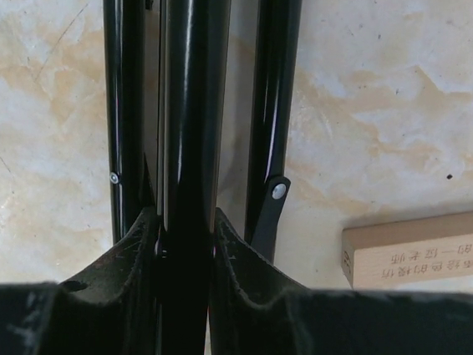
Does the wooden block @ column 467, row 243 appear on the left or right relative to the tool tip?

right

